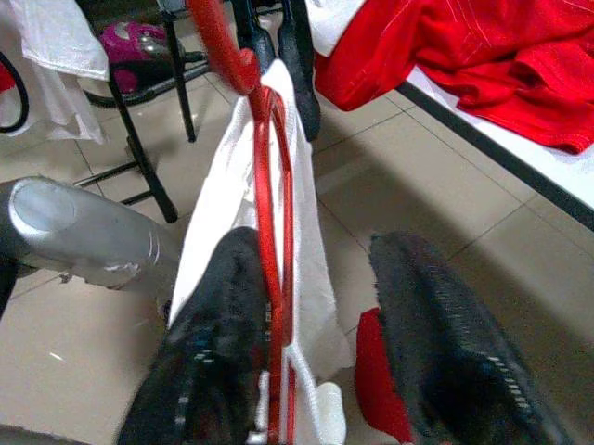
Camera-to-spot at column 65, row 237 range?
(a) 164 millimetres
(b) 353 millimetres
(b)

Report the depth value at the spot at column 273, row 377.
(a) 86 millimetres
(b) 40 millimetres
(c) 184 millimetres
(a)

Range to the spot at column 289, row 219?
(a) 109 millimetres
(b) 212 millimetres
(a)

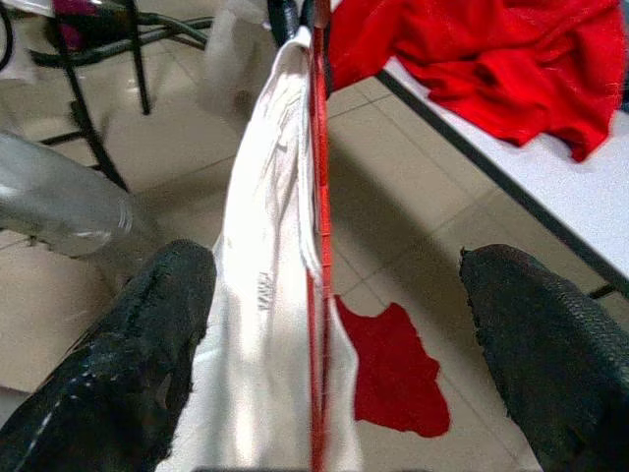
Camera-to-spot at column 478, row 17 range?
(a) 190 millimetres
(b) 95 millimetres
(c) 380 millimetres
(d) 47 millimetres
(c)

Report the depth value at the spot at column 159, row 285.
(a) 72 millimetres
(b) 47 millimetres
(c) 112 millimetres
(a)

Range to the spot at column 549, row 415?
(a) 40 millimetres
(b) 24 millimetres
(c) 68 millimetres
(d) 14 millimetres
(c)

